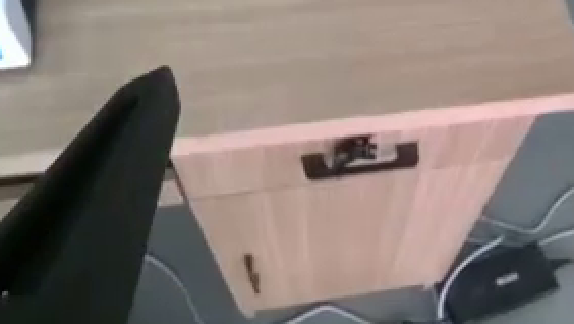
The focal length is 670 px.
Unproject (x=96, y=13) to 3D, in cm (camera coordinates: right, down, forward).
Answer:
(-15.0, -12.1, 55.3)

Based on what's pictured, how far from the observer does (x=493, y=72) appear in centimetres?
54.7

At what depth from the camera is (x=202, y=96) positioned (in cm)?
53.4

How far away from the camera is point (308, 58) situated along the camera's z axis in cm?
55.0

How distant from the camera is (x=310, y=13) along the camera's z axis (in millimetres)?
566

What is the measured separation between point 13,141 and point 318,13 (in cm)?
25.5

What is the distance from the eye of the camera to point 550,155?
1.246 metres

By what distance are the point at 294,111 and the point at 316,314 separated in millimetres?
726

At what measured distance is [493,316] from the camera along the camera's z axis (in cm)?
115.3

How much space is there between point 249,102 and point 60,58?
5.83 inches

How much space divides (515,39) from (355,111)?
0.167 meters

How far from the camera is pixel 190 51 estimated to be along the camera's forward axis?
1.801 feet

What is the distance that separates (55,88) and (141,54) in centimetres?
6.8

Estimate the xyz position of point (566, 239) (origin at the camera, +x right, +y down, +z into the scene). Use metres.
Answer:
(0.522, 0.146, 1.187)

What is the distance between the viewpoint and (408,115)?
0.529m

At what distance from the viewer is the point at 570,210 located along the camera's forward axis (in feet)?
3.959

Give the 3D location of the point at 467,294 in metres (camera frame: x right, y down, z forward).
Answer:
(0.320, 0.234, 1.154)

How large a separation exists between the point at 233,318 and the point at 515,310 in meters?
0.497
